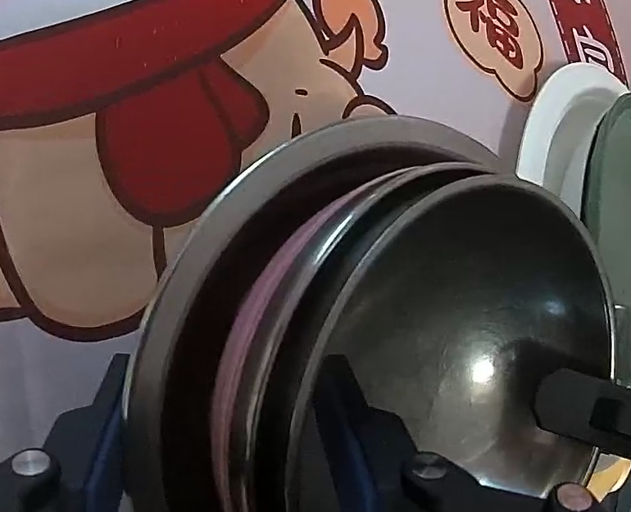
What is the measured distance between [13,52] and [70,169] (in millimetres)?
43

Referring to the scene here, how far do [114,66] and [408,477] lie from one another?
0.137 meters

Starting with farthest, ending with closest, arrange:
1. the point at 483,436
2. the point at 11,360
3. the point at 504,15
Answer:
the point at 504,15 > the point at 483,436 > the point at 11,360

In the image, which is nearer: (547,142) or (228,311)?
(228,311)

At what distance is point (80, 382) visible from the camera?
0.431 ft

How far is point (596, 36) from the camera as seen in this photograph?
11.62 inches

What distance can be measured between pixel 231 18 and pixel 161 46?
29mm

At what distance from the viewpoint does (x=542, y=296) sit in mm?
138

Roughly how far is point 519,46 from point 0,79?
0.245 metres

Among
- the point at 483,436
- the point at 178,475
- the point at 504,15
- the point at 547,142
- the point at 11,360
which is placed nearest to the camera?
the point at 178,475

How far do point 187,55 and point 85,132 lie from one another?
4.3 centimetres

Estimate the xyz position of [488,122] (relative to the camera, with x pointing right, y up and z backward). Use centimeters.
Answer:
(8.2, 6.0, -22.0)

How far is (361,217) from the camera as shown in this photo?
3.82 inches

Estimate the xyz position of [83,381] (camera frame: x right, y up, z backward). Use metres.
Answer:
(-0.066, -0.037, -0.132)

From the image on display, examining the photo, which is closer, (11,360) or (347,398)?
(347,398)

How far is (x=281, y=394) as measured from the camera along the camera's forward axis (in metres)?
0.086

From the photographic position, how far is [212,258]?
3.93 inches

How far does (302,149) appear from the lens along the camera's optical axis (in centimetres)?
11.2

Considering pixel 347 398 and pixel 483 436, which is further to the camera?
pixel 483 436

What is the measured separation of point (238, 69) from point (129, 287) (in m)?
0.080

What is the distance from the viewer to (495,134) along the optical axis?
0.222m

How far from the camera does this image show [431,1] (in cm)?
20.9

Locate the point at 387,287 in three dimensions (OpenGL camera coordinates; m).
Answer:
(0.018, -0.008, -0.122)
